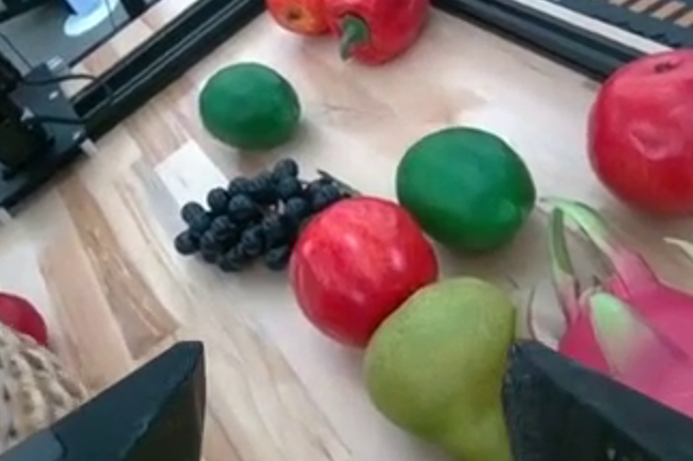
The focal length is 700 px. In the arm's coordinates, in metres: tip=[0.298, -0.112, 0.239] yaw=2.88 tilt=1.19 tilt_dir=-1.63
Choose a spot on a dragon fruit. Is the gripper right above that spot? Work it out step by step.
Dragon fruit: at (683, 346)
Where the gripper would land: below the picture
Error right in the picture ≈ 0.067 m
Error up in the picture ≈ 0.086 m
Picture right, in the arm's axes = (cos(yaw), sin(yaw)) = (cos(2.88), sin(2.88)) = (-0.966, 0.259)
Picture up, in the arm's axes = (-sin(yaw), cos(yaw)) = (-0.259, -0.966)
Move = error right × picture right + error up × picture up = 0.067 × (-0.966, 0.259) + 0.086 × (-0.259, -0.966) = (-0.087, -0.066) m
New position = tip + move = (0.298, -0.112) + (-0.087, -0.066) = (0.211, -0.178) m
Length of the move = √((-0.087)² + (-0.066)²) = 0.109 m
Lined up (within 0.02 m)? 0.109 ≥ 0.02, so no
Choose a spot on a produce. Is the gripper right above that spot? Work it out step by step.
Produce: at (679, 112)
Where the gripper would land: below the picture
Error right in the picture ≈ 0.111 m
Error up in the picture ≈ 0.214 m
Picture right, in the arm's axes = (cos(yaw), sin(yaw)) = (cos(2.88), sin(2.88)) = (-0.966, 0.259)
Picture up, in the arm's axes = (-sin(yaw), cos(yaw)) = (-0.259, -0.966)
Move = error right × picture right + error up × picture up = 0.111 × (-0.966, 0.259) + 0.214 × (-0.259, -0.966) = (-0.163, -0.178) m
New position = tip + move = (0.298, -0.112) + (-0.163, -0.178) = (0.135, -0.290) m
Length of the move = √((-0.163)² + (-0.178)²) = 0.241 m
Lined up (within 0.02 m)? 0.241 ≥ 0.02, so no
